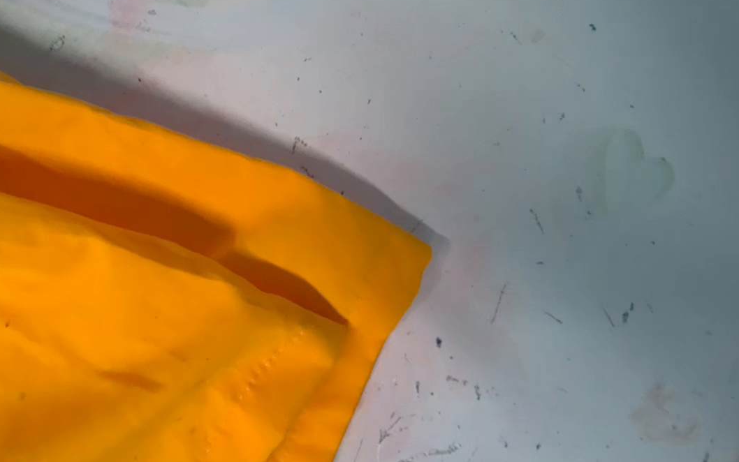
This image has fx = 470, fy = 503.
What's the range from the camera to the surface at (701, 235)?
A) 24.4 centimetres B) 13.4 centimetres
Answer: A) 24.4 centimetres
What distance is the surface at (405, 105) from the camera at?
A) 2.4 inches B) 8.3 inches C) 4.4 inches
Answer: B) 8.3 inches
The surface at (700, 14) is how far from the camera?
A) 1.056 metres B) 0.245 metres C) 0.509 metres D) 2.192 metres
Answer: B) 0.245 metres
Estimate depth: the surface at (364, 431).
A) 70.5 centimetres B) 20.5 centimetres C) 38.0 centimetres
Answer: B) 20.5 centimetres
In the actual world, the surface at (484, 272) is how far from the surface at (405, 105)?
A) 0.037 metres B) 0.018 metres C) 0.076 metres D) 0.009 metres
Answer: C) 0.076 metres
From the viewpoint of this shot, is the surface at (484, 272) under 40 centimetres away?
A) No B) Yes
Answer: B) Yes
